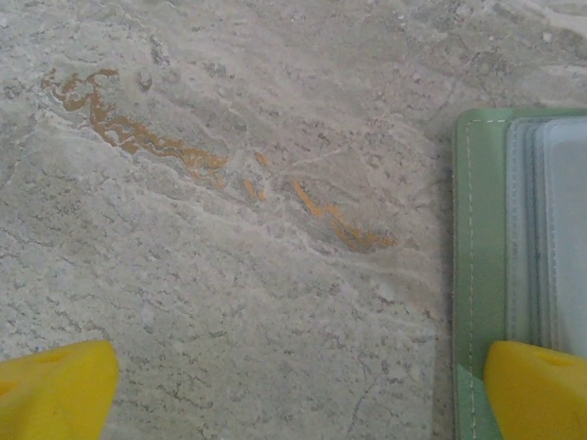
**Question:** Any idea how far the spot at <194, 149> is from the spot at <314, 137>, in cm?
**Answer:** 3.7 cm.

**Question:** For this image, determine the depth of the spot at <314, 137>. Use cm.
**Answer:** 11.0 cm.

**Question:** Estimate the distance that separates the spot at <252, 93> and the spot at <295, 338>. Use cm.
**Answer:** 7.4 cm.

**Question:** Please report the distance between the lens and the spot at <295, 338>. Use cm.
**Answer:** 10.4 cm.

**Question:** I want to know how far the spot at <182, 291> is from the spot at <281, 25>. Use cm.
**Answer:** 8.7 cm.

**Question:** Is the spot at <182, 291> in excess of 5 cm from the lens?
**Answer:** Yes.

